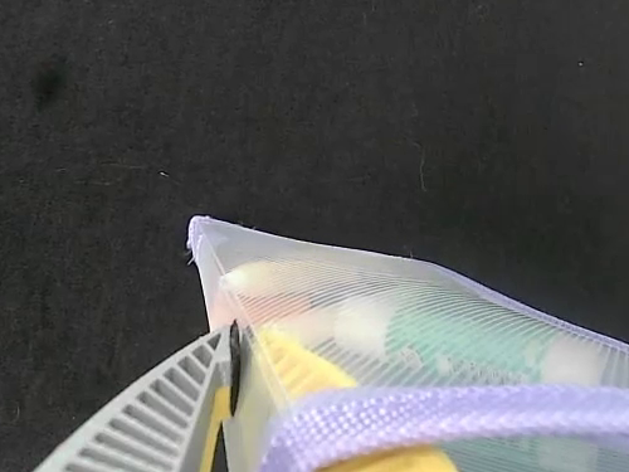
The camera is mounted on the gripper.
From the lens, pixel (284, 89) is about 28 centimeters away.
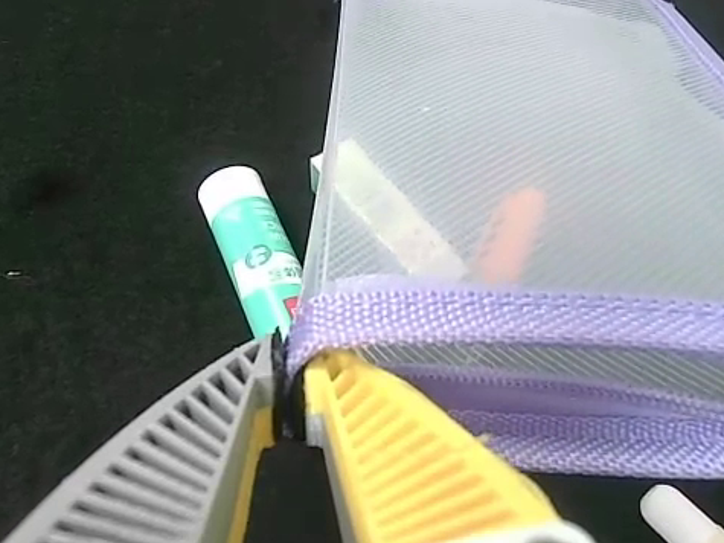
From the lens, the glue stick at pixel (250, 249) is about 19 centimeters away.
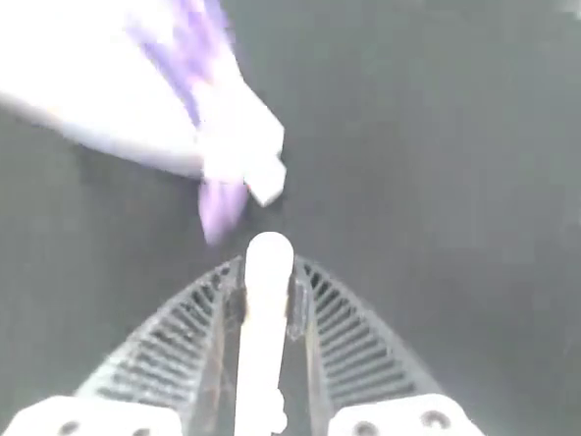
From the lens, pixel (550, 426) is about 27 centimeters away.
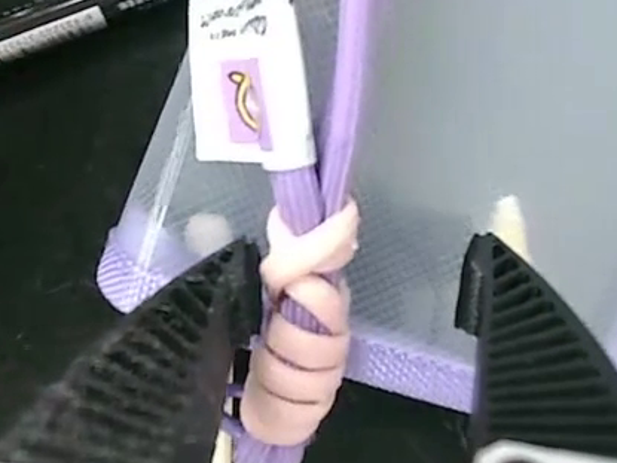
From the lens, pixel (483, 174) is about 16 centimeters away.
